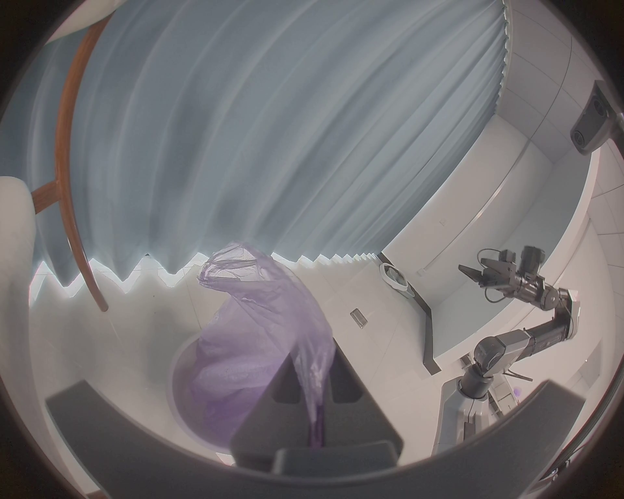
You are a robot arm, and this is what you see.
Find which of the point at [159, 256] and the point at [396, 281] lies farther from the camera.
The point at [396, 281]

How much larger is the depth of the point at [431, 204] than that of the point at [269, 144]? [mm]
1374 millimeters

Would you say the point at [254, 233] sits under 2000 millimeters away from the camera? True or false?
True

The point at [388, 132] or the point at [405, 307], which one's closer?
The point at [388, 132]

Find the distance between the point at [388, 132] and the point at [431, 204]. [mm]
1670 millimeters

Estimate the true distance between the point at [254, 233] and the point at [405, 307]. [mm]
1617 millimeters

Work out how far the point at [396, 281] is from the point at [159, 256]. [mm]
2047 millimeters

